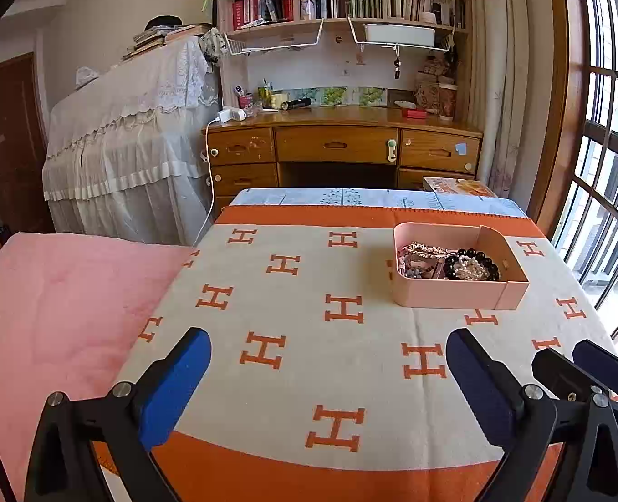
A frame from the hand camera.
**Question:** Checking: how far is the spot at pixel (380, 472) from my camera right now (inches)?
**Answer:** 6.9 in

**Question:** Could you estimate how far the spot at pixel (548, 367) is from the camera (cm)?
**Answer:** 9.4 cm

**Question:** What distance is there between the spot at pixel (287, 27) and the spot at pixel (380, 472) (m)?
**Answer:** 1.536 m

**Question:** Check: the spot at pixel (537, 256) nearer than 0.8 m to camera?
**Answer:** Yes

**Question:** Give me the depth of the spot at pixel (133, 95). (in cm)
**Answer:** 108.5 cm

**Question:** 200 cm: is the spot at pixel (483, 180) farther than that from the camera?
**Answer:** No

